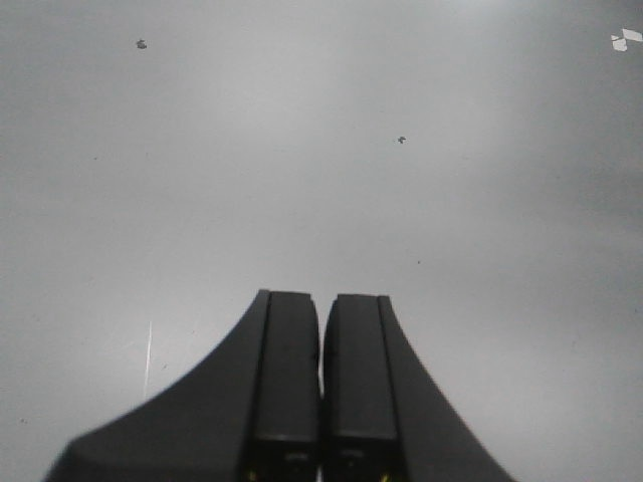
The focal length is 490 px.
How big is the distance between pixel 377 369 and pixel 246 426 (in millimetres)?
28

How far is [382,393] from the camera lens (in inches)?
3.12

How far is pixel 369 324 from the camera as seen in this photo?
0.320 ft

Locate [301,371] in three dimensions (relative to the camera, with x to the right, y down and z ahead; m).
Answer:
(-0.001, 0.026, 0.084)

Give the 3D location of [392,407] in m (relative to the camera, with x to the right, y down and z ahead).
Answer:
(0.013, 0.029, 0.076)

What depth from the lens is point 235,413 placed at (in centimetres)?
6.8

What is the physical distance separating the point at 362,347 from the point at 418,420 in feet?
0.07

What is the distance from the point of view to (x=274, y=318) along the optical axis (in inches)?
3.88

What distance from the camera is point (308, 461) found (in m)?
0.07

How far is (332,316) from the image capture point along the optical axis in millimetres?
104

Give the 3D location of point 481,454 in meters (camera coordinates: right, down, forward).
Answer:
(0.022, 0.031, 0.065)

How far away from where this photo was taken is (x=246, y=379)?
78 mm

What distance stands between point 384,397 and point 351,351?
0.040 feet

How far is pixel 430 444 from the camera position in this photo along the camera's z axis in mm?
66

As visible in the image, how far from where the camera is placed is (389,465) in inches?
2.72

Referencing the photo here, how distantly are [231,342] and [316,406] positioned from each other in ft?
0.07
